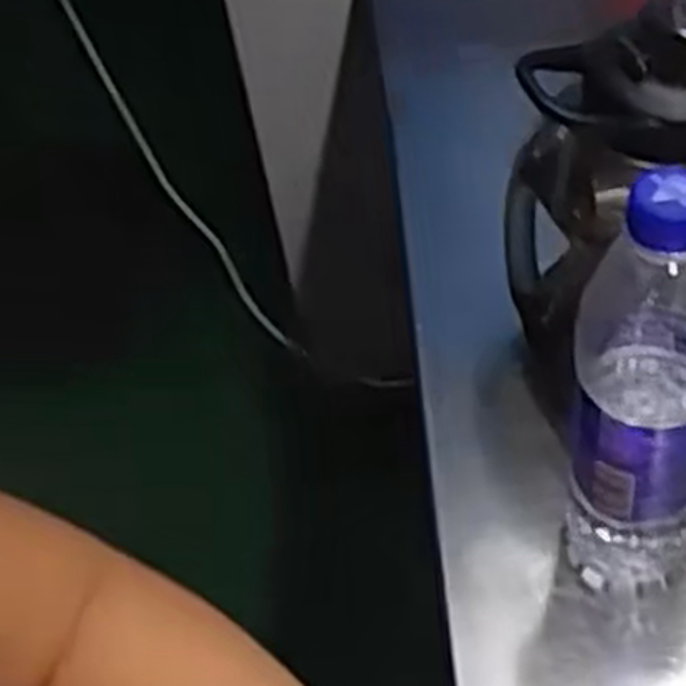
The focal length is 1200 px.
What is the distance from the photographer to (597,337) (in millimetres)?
462

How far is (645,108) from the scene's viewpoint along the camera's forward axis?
0.50 metres

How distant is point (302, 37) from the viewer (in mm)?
1103

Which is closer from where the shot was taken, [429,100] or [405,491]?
[429,100]

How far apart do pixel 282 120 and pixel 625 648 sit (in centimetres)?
75.7

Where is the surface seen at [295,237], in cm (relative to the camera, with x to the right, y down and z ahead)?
(-4.9, -11.7, 134.4)

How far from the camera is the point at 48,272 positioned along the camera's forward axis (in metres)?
1.37

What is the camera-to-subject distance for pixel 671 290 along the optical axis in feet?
1.59

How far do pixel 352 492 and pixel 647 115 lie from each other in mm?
696

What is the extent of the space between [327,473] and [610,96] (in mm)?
696

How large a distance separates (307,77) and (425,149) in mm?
268

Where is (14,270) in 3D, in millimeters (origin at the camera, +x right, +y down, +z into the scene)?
(-351, -80, 1366)

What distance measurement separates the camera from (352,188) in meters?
1.26

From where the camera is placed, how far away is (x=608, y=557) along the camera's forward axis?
0.56m

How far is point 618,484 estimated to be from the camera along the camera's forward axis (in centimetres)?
50.5

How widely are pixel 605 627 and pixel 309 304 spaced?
0.87 m

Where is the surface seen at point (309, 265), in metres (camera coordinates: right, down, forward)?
(-0.035, -0.087, 1.363)

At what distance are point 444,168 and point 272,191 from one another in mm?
404

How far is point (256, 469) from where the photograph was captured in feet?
3.78
